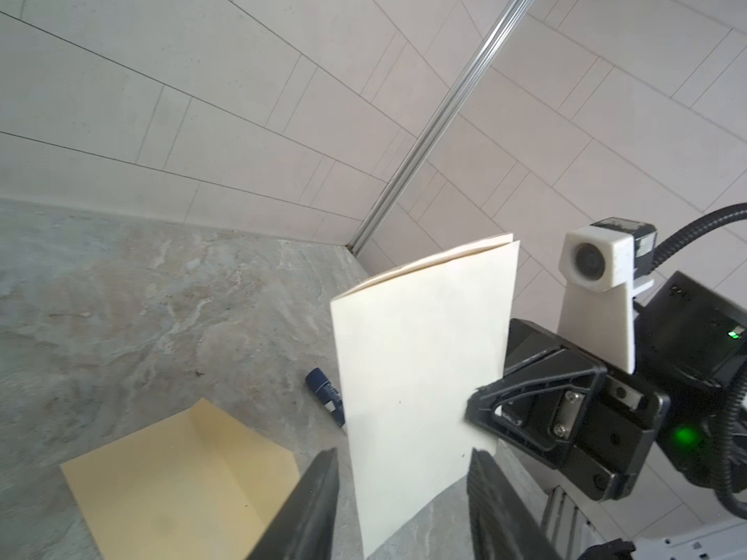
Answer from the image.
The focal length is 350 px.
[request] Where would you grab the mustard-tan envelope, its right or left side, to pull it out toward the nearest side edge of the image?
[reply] left
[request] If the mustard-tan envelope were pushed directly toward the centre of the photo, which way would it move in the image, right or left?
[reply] right
